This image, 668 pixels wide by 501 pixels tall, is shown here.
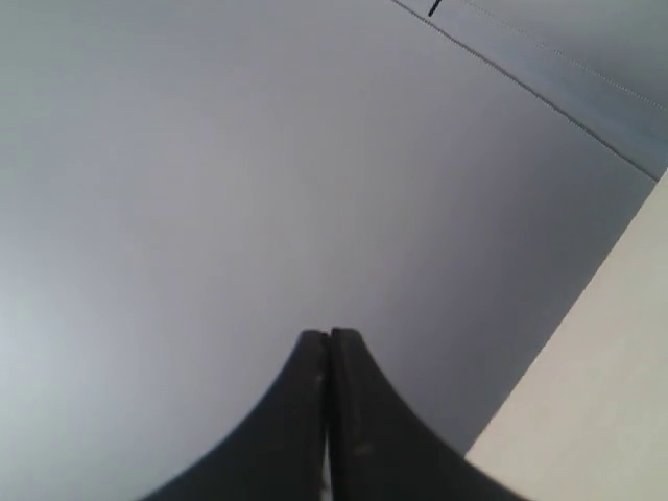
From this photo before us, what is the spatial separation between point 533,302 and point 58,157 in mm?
799

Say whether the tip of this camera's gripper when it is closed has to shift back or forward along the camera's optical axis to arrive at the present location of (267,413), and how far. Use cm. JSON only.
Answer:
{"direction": "back", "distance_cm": 4.0}

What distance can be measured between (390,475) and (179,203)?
32.02 inches

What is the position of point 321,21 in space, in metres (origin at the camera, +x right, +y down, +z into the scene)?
(-0.018, -0.340, 0.847)

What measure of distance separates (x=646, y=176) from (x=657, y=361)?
0.48 meters

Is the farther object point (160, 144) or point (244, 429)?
point (160, 144)

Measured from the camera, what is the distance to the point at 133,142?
830mm

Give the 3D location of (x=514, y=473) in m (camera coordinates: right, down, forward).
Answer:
(0.197, 0.265, 0.563)

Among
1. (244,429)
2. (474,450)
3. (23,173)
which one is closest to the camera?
(244,429)

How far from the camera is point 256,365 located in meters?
0.84

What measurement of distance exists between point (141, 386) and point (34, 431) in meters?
0.18

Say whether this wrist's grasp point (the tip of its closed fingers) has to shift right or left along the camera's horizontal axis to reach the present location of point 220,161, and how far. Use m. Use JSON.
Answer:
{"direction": "left", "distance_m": 0.181}

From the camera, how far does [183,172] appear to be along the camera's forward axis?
0.83 m

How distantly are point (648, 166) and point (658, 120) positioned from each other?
0.08m

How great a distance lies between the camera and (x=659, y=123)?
33.40 inches

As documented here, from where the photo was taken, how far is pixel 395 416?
0.264 ft

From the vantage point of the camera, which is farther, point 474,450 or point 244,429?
point 474,450

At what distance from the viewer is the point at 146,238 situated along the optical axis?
831 mm

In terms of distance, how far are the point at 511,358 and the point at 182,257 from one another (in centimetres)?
55.9

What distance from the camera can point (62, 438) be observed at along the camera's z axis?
0.83m

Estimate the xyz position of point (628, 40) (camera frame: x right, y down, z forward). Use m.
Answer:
(0.433, -0.277, 0.760)

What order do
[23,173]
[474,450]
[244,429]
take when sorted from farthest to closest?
[23,173]
[474,450]
[244,429]

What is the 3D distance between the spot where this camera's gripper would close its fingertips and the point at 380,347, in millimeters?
743

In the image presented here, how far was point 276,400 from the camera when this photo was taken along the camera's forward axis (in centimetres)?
8.6

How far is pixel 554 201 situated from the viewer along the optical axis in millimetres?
846

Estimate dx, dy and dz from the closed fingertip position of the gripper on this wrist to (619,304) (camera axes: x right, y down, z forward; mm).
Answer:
(320, 52, 459)

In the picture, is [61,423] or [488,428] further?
[61,423]
